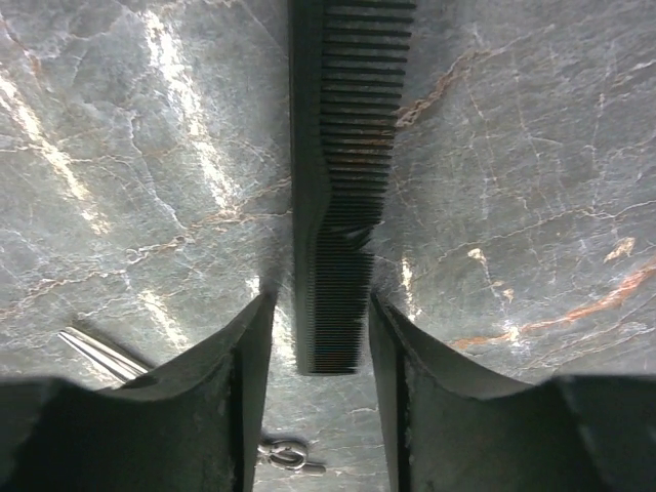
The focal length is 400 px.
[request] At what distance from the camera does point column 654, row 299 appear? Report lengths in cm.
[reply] About 14.9 centimeters
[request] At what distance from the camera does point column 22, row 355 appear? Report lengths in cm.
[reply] About 17.5 centimeters
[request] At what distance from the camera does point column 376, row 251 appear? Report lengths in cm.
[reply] About 13.5 centimeters
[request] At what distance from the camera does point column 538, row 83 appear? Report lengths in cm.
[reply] About 10.0 centimeters
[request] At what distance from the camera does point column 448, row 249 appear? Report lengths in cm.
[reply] About 13.4 centimeters
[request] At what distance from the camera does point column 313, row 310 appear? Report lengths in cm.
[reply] About 14.9 centimeters
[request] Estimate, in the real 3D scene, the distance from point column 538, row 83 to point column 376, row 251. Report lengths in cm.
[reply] About 6.6 centimeters
